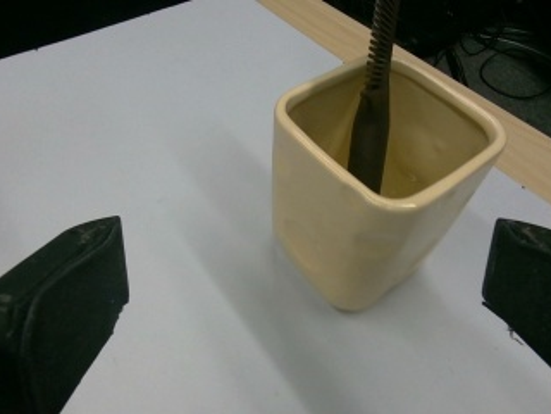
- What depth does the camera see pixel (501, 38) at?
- Somewhere near 1.557 m.
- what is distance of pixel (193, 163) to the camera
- That's 0.293 m.
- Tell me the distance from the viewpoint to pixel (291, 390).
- Roughly 0.199 m.
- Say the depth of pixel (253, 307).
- About 0.226 m.
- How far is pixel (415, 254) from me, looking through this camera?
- Estimated at 0.191 m.
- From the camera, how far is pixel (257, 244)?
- Depth: 0.252 m.
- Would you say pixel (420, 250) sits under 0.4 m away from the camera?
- Yes.
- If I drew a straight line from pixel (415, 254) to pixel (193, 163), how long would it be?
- Around 0.179 m.
